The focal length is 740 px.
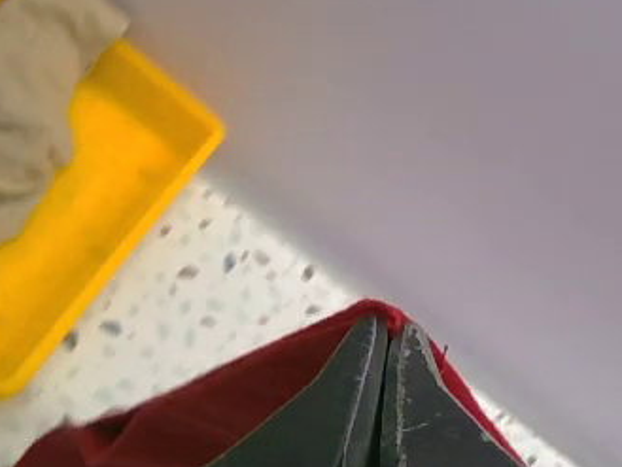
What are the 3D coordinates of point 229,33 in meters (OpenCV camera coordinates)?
(-0.079, -0.200, 0.751)

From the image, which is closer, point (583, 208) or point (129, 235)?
point (129, 235)

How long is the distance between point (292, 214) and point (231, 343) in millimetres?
186

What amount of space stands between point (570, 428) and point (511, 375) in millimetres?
123

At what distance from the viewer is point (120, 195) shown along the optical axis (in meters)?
0.756

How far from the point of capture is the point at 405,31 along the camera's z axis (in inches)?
27.16

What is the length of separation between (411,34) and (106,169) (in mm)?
327

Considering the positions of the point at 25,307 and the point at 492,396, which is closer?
the point at 25,307

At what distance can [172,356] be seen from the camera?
0.702 meters

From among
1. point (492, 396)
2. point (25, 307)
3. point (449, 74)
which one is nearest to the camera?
point (25, 307)

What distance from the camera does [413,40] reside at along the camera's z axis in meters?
0.693

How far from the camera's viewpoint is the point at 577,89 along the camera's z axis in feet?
2.197

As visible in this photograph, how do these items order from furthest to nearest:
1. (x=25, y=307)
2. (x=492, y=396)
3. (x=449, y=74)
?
(x=492, y=396)
(x=449, y=74)
(x=25, y=307)

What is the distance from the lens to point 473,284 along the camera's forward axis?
861mm

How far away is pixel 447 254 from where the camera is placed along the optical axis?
843mm

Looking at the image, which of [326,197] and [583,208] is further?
[326,197]

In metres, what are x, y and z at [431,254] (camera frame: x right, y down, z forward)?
(0.141, 0.024, 0.850)

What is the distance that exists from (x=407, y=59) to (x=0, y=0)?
381 mm

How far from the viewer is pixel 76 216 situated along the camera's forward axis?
0.717 metres

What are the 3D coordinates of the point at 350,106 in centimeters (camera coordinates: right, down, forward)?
(4.2, -13.1, 76.0)

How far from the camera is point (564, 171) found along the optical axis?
2.391 ft

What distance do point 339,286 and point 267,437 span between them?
0.789 metres

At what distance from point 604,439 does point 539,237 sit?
0.362 metres
